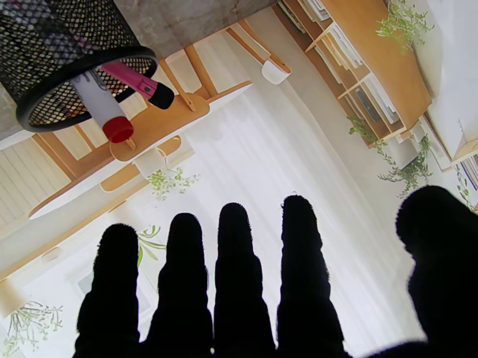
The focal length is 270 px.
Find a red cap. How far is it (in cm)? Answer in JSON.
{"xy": [116, 128], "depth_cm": 13.2}
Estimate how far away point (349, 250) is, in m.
0.487
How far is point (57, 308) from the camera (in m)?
0.412
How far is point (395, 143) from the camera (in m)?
0.547
